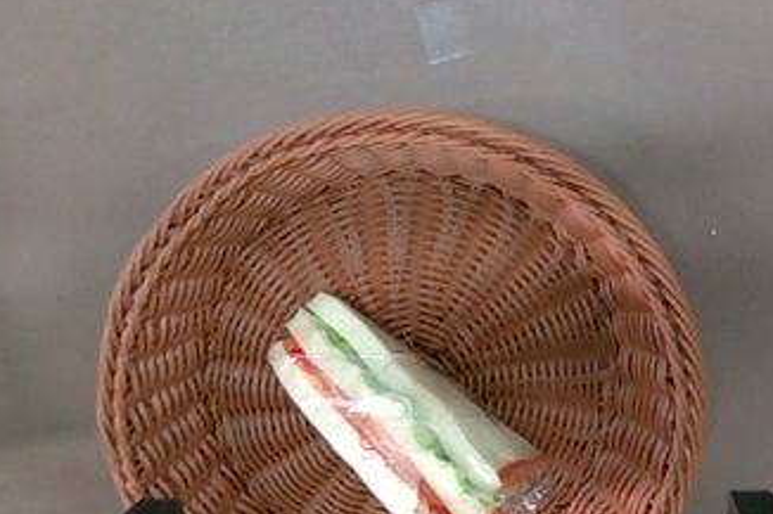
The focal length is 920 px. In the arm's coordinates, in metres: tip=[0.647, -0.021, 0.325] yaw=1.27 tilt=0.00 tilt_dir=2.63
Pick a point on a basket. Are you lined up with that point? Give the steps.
Basket: at (205, 302)
Where the gripper would land: (490, 182)
Error right in the picture: about -0.145 m
Error up in the picture: about -0.062 m
Picture right, in the arm's axes = (cos(yaw), sin(yaw)) = (cos(1.27), sin(1.27)) = (0.296, 0.955)
Picture up, in the arm's axes = (-sin(yaw), cos(yaw)) = (-0.955, 0.296)
Move = error right * picture right + error up * picture up = -0.145 * (0.296, 0.955) + (-0.062) * (-0.955, 0.296) = (0.016, -0.157) m
Target = tip + move = (0.647, -0.021) + (0.016, -0.157) = (0.663, -0.178) m
Length of the move = sqrt(0.016^2 + (-0.157)^2) = 0.158 m
Lined up (within 0.02 m)? 0.158 >= 0.02, so no
